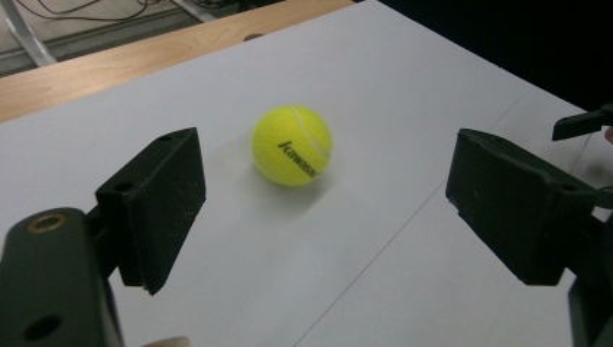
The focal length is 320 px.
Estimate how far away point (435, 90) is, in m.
0.41
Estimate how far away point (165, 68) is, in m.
0.39
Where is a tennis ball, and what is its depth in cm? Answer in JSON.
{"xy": [289, 138], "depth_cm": 23.0}
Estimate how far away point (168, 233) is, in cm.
8.0
